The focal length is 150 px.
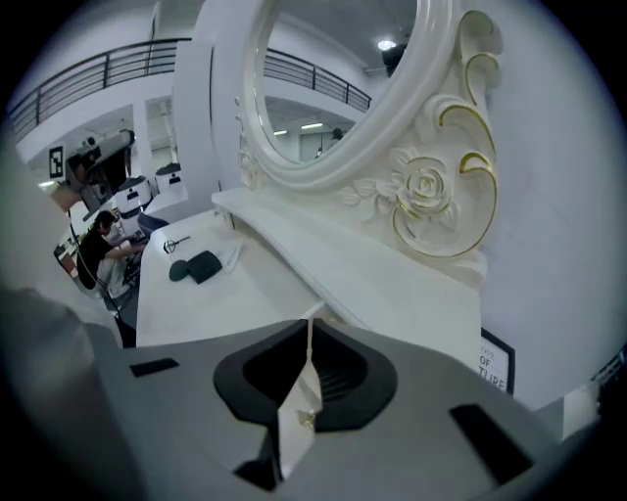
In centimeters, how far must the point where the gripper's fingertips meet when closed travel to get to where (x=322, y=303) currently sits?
4.8

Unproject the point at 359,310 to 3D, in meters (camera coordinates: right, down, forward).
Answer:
(0.041, 0.059, 0.129)

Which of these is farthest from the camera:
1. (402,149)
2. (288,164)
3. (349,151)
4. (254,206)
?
(254,206)

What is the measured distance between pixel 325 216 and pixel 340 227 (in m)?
0.041

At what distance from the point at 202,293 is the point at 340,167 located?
1.067 feet

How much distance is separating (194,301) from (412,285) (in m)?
0.341

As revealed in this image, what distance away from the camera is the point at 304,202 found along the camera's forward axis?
0.310 m

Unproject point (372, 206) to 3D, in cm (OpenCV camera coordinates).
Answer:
(8.6, -6.1, 20.6)

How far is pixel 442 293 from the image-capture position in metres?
0.140

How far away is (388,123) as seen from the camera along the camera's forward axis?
13.3 cm

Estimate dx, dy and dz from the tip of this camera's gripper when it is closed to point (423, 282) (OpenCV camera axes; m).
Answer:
(0.140, -0.011, 0.048)

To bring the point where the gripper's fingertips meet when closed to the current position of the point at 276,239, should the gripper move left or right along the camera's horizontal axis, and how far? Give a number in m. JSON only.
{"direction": "left", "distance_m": 0.052}

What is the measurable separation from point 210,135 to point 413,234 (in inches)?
49.95

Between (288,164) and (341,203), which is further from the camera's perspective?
(288,164)

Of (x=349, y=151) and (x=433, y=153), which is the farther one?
(x=349, y=151)

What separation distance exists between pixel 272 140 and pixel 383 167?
0.330 meters

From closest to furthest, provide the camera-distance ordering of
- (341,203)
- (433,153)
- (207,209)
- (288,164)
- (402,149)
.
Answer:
(433,153)
(402,149)
(341,203)
(288,164)
(207,209)

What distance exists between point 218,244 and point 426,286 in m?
0.447

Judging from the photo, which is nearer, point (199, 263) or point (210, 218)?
point (199, 263)

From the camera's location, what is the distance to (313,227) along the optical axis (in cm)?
26.1

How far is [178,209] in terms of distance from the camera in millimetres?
828

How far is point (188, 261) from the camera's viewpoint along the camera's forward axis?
0.264 meters

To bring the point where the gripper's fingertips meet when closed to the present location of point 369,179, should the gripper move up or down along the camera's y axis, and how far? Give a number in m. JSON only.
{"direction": "up", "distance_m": 0.151}

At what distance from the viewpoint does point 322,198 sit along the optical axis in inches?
10.67

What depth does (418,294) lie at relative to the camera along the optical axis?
14.2 cm

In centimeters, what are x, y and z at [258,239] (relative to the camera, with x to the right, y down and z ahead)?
(-15.6, -2.4, 39.5)

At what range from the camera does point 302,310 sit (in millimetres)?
222
